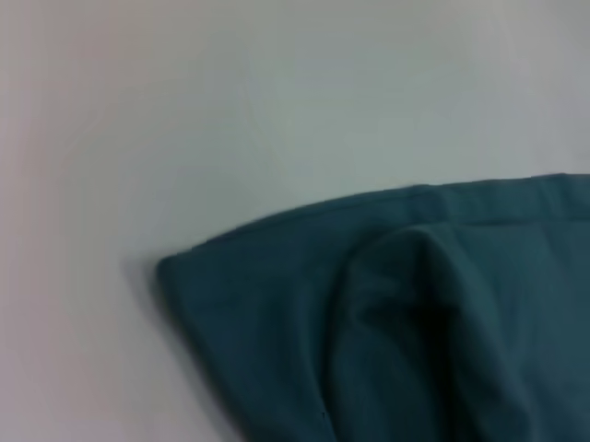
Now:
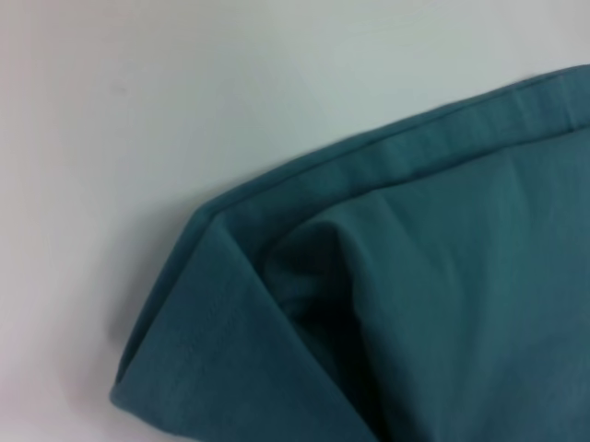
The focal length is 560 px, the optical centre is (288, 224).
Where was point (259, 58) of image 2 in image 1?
[322, 115]
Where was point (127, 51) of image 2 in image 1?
[220, 90]
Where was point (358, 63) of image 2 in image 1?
[400, 134]
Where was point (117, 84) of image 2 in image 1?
[211, 113]
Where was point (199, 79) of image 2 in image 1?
[275, 122]
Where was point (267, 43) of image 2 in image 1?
[328, 106]
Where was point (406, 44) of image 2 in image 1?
[439, 128]
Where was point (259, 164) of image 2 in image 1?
[320, 197]
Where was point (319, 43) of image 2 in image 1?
[369, 113]
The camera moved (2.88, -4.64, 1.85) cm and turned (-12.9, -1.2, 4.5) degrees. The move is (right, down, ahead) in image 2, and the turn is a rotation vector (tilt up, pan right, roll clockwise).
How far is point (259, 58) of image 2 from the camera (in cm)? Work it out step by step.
Match in image 1: (322, 115)
Lens distortion: small
With the camera's turn undone = (322, 115) rotated by (12.9, 1.2, -4.5) degrees = (322, -28)
Parallax in y = -28 - 58 = -86 px
Pixels from centre = -28 - 224 = -252 px
Depth = (focal length * move down - pixels from centre * move ahead) / parallax = (560 * (-4.64) - (-252) * 1.85) / (-86) = (-2598.4 - (-466.2)) / (-86) = -2132.2 / (-86) = 24.8 cm
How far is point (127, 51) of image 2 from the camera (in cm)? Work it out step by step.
Match in image 1: (220, 90)
Lens distortion: small
With the camera's turn undone = (220, 90) rotated by (12.9, 1.2, -4.5) degrees = (210, -47)
Parallax in y = -47 - 51 = -98 px
Pixels from centre = -47 - 224 = -271 px
Depth = (focal length * move down - pixels from centre * move ahead) / parallax = (560 * (-4.64) - (-271) * 1.85) / (-98) = (-2598.4 - (-501.35)) / (-98) = -2097.05 / (-98) = 21.4 cm
